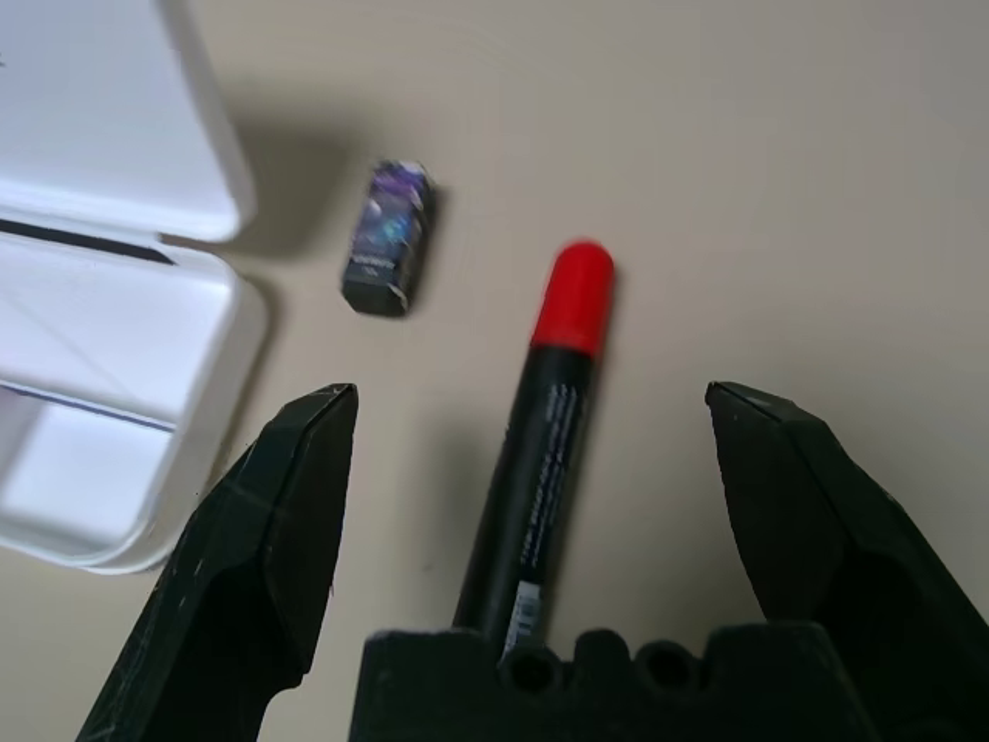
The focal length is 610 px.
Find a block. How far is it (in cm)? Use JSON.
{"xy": [387, 238], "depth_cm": 16.6}
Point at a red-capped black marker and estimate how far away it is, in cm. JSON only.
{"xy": [532, 450], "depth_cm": 14.0}
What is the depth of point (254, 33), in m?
0.220
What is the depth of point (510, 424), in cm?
14.5
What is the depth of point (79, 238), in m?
0.183
